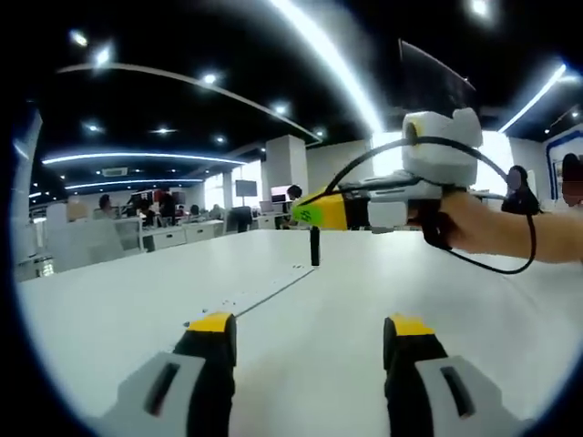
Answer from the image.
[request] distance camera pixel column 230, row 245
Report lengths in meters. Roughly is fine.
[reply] 0.64
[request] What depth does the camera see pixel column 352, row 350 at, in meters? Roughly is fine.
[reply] 0.13
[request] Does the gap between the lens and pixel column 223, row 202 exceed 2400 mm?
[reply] yes
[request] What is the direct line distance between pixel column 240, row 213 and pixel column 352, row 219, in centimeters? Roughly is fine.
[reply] 223
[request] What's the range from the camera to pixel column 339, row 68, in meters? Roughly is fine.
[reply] 1.77
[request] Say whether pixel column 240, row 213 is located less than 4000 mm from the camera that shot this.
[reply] yes
